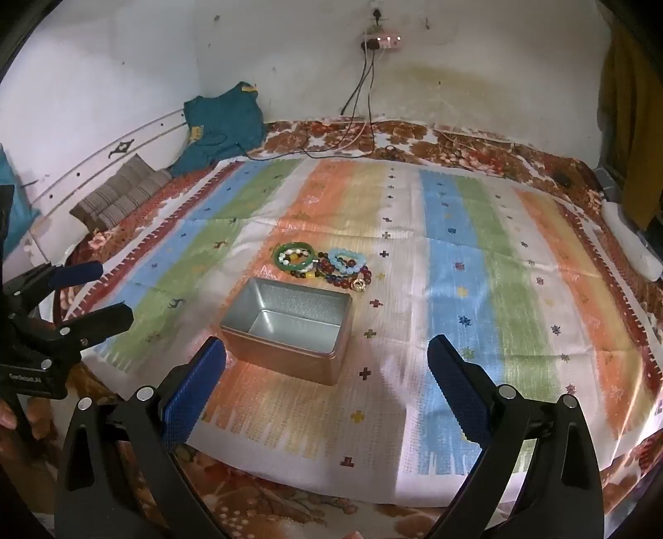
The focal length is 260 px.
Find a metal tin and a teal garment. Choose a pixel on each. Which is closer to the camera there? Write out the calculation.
Metal tin: pixel (293, 330), depth ≈ 33.7 cm
Teal garment: pixel (231, 124), depth ≈ 93.4 cm
Comparison: 33.7 < 93.4
Closer to the camera: metal tin
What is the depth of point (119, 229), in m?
0.57
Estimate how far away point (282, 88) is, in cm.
96.9
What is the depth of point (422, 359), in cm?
28.9
